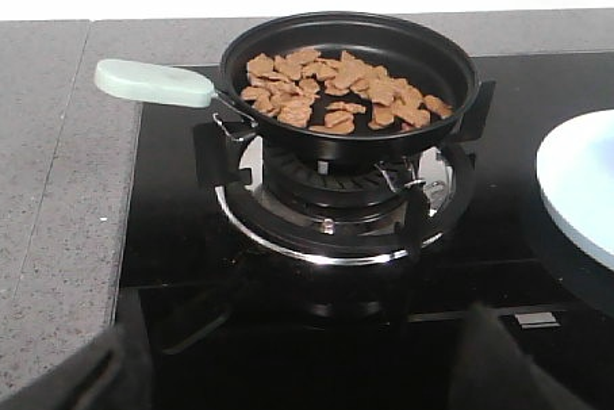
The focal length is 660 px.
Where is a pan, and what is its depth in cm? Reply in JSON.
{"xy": [414, 53], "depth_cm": 46.4}
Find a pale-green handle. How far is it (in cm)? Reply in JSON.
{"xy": [126, 80], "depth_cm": 34.2}
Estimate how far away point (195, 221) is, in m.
0.44
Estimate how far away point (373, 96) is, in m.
0.42
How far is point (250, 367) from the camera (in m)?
0.36
